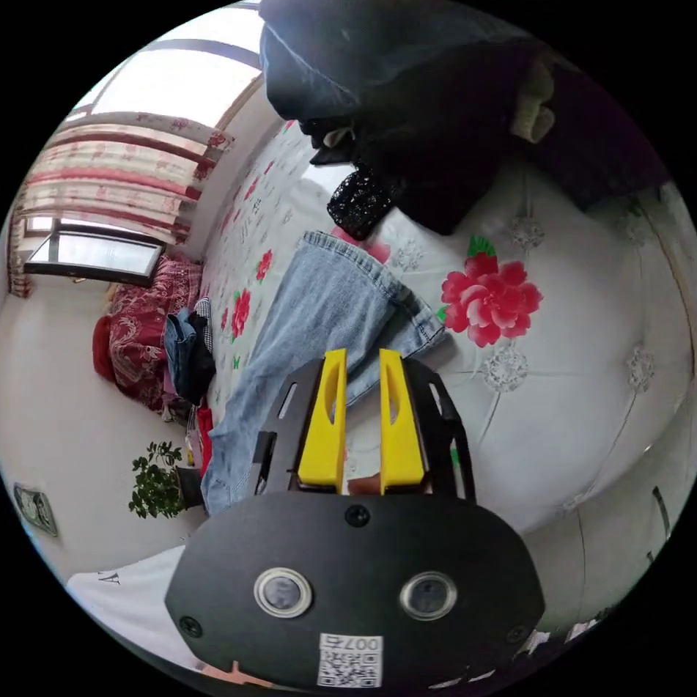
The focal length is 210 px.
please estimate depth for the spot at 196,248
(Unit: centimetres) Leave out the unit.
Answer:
151.5
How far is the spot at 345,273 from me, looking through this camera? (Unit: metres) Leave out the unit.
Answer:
0.249
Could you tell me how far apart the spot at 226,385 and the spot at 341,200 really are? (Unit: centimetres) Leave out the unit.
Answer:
63.4
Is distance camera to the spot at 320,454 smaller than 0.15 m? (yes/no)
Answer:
Yes
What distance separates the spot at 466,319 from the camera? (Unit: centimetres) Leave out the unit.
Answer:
16.9
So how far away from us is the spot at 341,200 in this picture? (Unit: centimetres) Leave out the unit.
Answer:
28.9
